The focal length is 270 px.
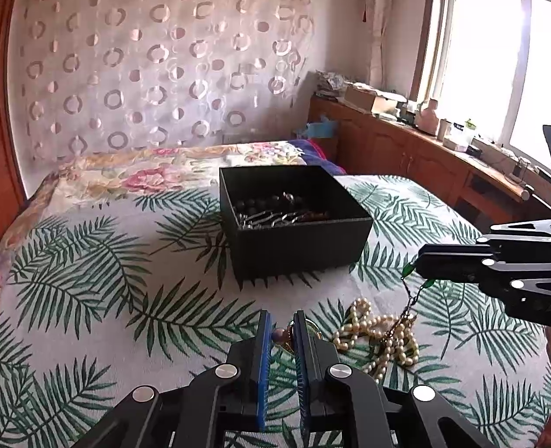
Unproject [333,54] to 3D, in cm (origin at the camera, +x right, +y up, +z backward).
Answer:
(49.4, 152.5, -202.0)

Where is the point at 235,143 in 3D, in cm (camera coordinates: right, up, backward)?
(-33.2, 67.3, -217.2)

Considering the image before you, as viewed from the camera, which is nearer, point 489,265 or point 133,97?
point 489,265

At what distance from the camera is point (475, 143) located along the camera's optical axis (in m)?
1.304

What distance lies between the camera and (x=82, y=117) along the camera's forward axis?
149.2 cm

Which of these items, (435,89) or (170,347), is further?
(435,89)

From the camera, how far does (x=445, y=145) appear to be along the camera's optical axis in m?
1.264

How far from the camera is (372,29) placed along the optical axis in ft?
5.521

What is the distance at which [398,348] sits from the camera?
184 millimetres

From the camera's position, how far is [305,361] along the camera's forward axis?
0.083 metres

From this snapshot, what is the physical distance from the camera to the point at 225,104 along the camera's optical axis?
195.5 cm

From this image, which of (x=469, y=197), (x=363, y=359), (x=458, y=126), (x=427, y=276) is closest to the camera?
(x=427, y=276)

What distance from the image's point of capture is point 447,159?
1194 millimetres

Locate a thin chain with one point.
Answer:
(409, 300)

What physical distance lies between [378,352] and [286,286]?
0.101 meters

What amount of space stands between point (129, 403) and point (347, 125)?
206.1 centimetres

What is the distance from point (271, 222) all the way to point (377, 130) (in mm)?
1620

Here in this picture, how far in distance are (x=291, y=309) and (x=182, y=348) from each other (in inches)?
3.73
